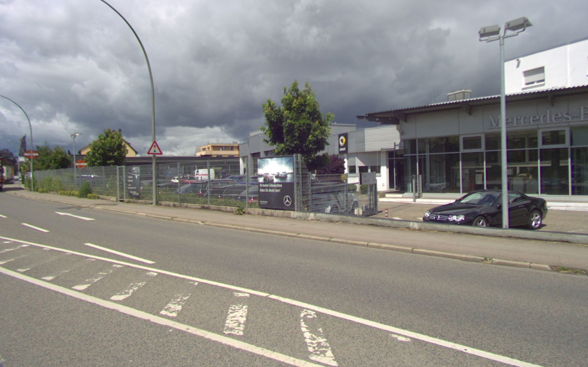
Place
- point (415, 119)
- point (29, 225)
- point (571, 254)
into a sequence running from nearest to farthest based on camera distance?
1. point (571, 254)
2. point (29, 225)
3. point (415, 119)

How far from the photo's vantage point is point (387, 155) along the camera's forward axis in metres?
28.7

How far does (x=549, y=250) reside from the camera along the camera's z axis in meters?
7.21

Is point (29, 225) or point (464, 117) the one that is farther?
point (464, 117)

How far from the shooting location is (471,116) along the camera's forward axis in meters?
20.3

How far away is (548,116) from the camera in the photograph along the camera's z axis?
1816 centimetres

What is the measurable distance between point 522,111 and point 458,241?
1401 cm

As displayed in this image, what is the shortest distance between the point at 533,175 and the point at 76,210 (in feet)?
74.3

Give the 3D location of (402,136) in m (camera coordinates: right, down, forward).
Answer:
(6.53, -2.77, 22.77)

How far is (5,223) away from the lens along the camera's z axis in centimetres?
1284

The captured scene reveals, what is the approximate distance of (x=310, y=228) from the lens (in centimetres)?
1056

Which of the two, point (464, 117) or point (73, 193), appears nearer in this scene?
point (464, 117)

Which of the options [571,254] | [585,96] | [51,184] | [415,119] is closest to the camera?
[571,254]

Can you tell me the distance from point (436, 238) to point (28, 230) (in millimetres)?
11458

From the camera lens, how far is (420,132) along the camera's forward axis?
22.1m

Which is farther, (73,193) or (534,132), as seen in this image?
(73,193)

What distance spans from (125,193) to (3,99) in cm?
2802

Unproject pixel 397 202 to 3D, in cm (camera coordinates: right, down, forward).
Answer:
(596, 106, 2198)

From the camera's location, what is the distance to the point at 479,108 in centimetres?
2009

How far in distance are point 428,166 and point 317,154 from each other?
44.4 ft

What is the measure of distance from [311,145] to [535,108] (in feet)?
39.1

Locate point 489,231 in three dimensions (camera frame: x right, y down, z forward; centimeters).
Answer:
(451, 108, 887)

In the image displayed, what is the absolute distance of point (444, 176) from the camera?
2838 cm
